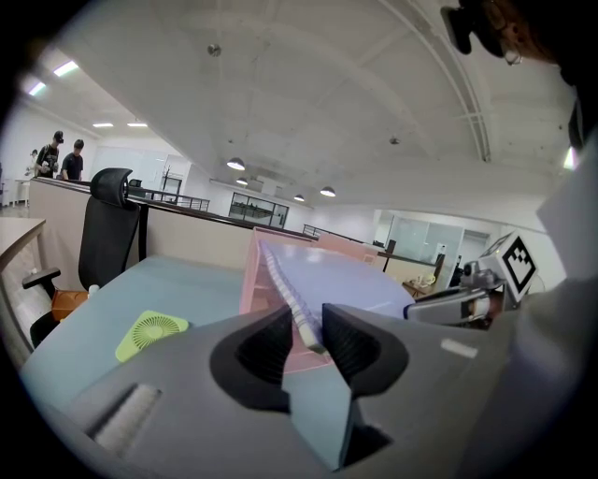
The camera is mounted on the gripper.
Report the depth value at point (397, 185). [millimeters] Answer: 3375 mm.
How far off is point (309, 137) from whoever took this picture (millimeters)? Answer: It's roughly 3411 mm from the lens.
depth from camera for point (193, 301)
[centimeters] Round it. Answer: It's roughly 38 cm from the lens.
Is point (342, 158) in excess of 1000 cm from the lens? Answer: No.
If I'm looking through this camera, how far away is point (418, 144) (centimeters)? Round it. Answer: Maybe 234 cm.
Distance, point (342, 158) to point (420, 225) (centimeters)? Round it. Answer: Around 360 cm, point to point.
